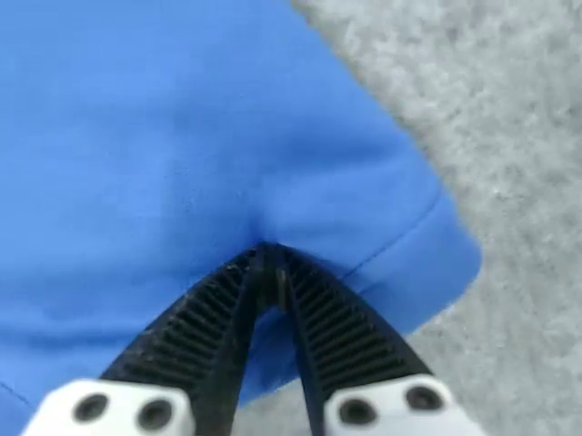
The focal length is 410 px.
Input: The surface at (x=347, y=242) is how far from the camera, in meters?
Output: The camera is 0.118 meters from the surface at (x=347, y=242).
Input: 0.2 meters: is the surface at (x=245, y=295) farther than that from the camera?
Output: no
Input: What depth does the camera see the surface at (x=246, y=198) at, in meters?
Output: I'd say 0.114 meters.
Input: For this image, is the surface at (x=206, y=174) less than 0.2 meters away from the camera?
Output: yes
